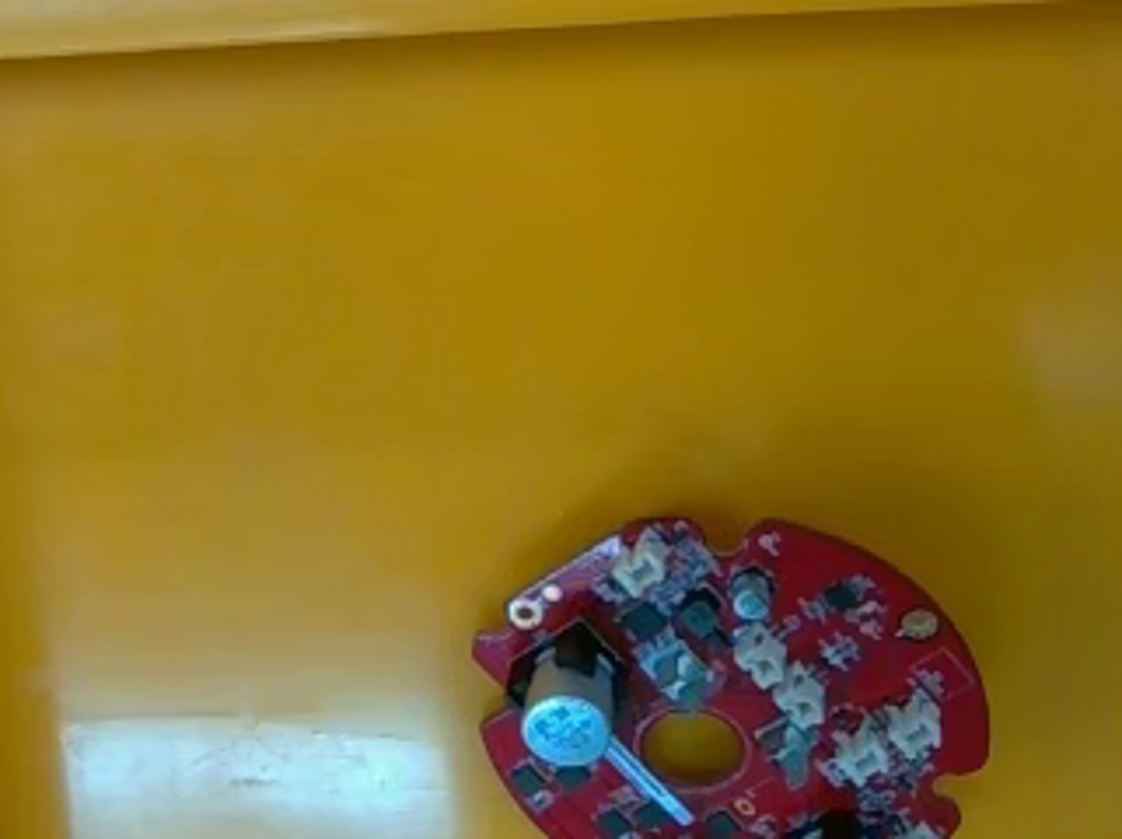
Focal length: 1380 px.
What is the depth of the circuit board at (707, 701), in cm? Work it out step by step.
True span ≈ 8.6 cm
Edges: (491, 630), (936, 778)
Span in the image = √((936 - 491)² + (778 - 630)²) = 469 px
Depth = focal length · true span / span in the image = 1380 · 8.6 / 469 = 25.3 cm
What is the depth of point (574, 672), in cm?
24.2
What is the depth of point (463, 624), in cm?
26.0
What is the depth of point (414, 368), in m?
0.245
